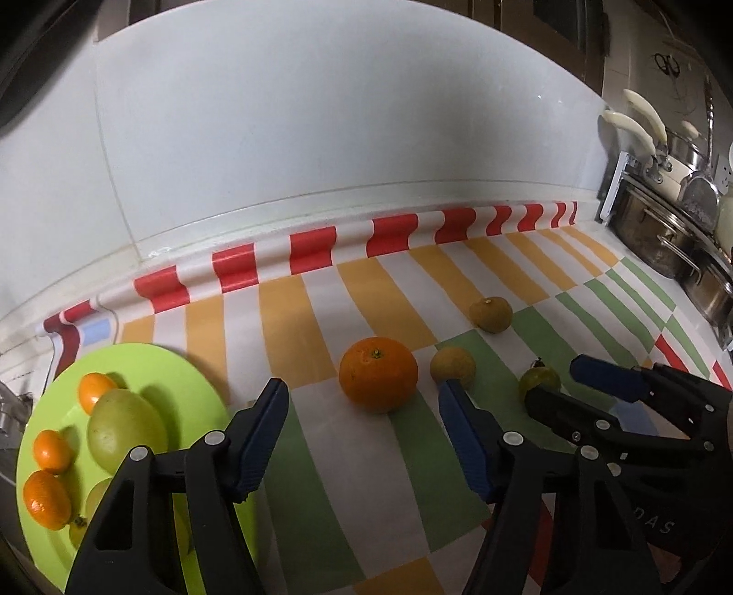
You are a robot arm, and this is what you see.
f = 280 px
(1) What's the depth to the large orange at x=379, y=373?
A. 20.3 cm
B. 9.1 cm
C. 13.6 cm
Solution: C
(2) How far is the lime plate at x=192, y=381 from where the picture was taken?
A. 13.8 cm
B. 58.8 cm
C. 28.5 cm
Solution: A
(3) Is the camera more than 9 cm away from the point at x=582, y=337?
A. Yes
B. No
Solution: A
(4) How far is the point at x=146, y=188 from me, looking through this camera?
A. 24.1 cm
B. 15.3 cm
Solution: B
